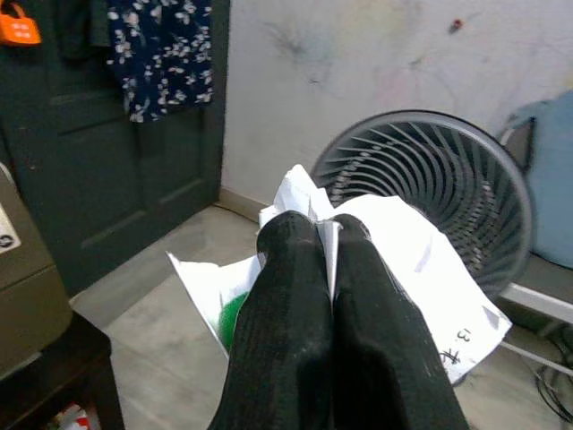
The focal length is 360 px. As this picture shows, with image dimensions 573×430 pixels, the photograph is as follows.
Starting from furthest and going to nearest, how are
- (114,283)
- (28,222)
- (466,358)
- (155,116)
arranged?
1. (114,283)
2. (155,116)
3. (28,222)
4. (466,358)

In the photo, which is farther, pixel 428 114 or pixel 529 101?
pixel 529 101

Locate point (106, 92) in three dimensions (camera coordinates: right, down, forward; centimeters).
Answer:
(-46.2, -30.8, 92.8)

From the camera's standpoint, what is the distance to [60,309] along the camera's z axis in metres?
0.40

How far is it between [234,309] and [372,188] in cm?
35.6

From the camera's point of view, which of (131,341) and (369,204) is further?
(131,341)

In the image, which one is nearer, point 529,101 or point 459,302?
point 459,302

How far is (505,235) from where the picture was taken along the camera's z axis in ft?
1.27

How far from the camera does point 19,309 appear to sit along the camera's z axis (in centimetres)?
35.9

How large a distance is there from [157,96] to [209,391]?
74.3 centimetres

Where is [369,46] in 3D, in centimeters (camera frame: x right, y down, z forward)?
(24.6, -50.0, 108.7)

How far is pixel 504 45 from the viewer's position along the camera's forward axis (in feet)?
3.09

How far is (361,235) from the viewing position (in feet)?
0.27

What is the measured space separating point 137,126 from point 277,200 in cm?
105.5

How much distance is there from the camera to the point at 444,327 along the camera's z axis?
0.350ft

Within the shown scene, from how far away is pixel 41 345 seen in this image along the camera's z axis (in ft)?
1.27

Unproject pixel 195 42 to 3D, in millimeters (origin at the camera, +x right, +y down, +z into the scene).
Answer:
(-259, -484, 1029)

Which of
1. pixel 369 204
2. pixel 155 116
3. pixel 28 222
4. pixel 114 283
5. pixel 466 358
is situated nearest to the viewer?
pixel 466 358

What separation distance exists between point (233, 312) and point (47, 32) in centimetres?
91.7

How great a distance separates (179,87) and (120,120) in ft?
0.65

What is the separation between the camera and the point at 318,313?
2.41 inches

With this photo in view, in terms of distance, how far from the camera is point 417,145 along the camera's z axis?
1.319ft

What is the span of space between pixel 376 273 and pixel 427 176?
1.213ft
